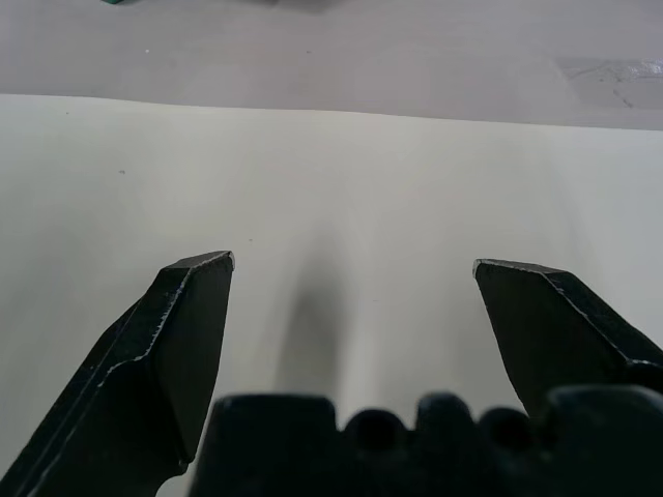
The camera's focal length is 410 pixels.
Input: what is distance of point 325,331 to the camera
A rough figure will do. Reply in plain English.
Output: From the lens, point 325,331 is about 13 centimetres away.
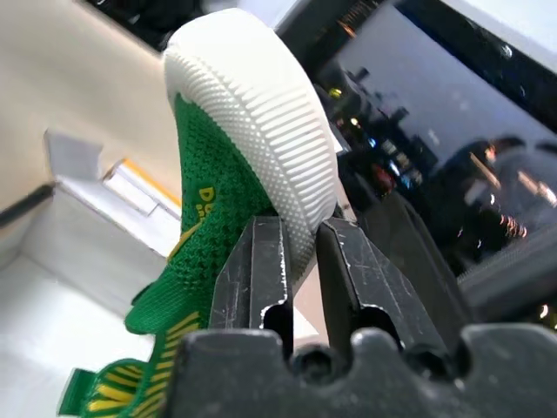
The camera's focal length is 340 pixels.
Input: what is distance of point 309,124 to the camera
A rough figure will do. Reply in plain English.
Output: From the lens, point 309,124 is about 8 centimetres away.
